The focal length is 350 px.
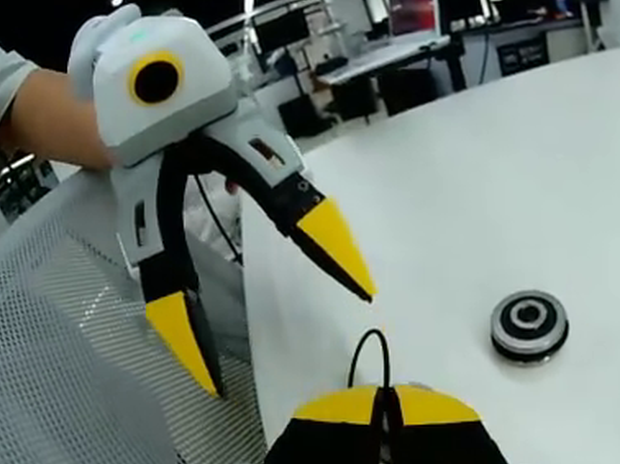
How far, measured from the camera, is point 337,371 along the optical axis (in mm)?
204

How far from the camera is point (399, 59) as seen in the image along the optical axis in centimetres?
59.4

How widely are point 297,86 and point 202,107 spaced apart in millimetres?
3137

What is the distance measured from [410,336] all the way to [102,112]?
8.37 inches

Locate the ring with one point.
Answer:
(369, 356)

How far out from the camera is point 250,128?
183 mm

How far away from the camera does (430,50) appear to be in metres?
0.60

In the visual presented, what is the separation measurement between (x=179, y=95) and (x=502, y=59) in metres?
1.84

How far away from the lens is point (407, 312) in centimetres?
21.8

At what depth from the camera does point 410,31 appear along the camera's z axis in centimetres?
66.5

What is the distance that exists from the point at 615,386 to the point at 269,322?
240 millimetres

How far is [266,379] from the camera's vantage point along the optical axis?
222 millimetres

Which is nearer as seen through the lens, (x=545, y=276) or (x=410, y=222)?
(x=545, y=276)

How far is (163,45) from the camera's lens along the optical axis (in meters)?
0.14

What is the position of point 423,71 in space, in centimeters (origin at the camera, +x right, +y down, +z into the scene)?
(61.7, -91.8, 174.9)

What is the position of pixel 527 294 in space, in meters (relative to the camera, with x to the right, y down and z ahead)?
(0.117, 0.036, 0.162)

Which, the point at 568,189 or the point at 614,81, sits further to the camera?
the point at 614,81

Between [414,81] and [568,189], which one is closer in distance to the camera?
[568,189]
